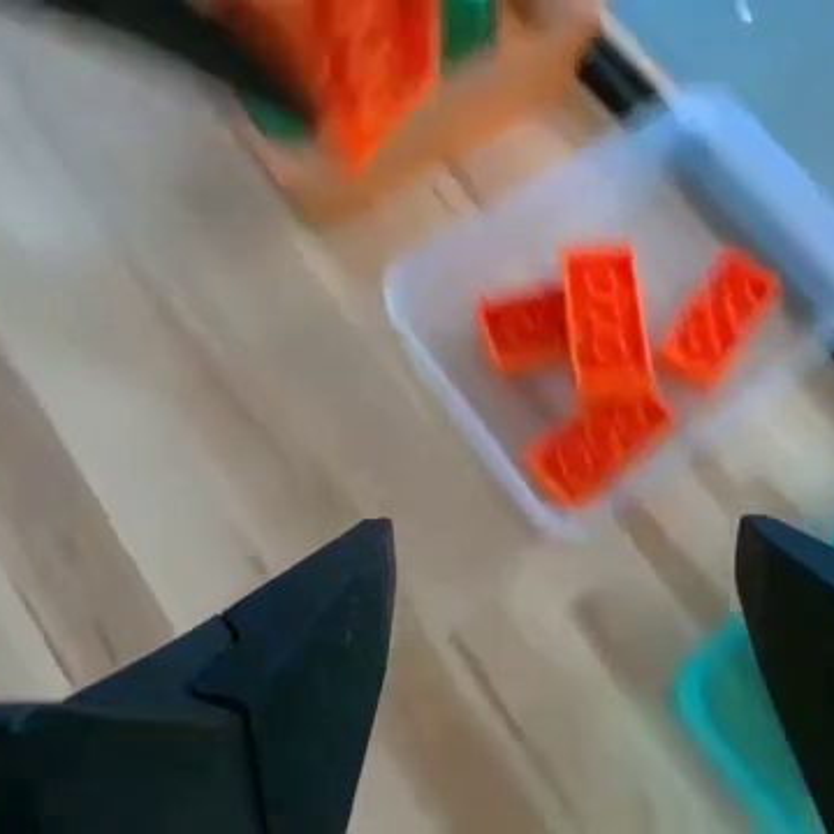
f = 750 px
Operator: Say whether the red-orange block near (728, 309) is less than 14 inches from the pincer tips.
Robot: Yep
